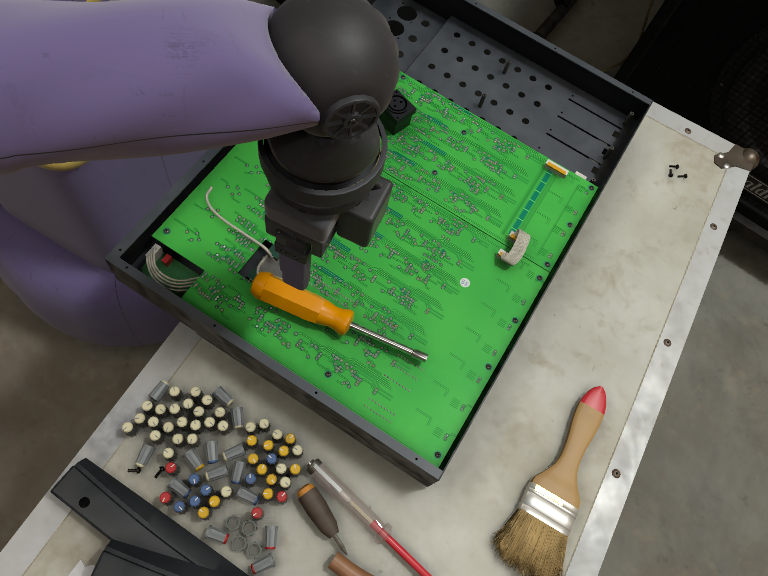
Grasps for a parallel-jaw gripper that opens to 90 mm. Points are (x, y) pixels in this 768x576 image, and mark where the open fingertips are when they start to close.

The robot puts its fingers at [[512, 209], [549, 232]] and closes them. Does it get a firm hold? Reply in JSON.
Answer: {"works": false, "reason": "misses"}

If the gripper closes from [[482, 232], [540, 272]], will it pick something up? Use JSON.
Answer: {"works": true}

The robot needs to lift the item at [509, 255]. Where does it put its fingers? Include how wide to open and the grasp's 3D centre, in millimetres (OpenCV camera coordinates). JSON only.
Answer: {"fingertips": [[493, 238], [531, 262]], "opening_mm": 42, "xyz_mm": [120, -35, 602]}

